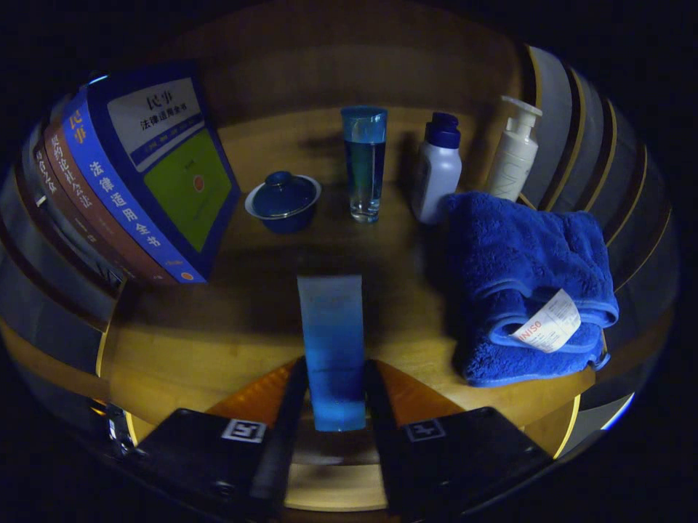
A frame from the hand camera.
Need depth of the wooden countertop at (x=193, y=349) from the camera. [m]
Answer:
0.165 m.
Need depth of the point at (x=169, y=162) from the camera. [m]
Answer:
0.147 m.
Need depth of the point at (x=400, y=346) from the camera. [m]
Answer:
0.167 m.
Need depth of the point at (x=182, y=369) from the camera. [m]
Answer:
0.150 m.
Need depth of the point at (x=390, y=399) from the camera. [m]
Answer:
0.089 m.
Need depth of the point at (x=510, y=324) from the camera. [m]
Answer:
0.110 m.
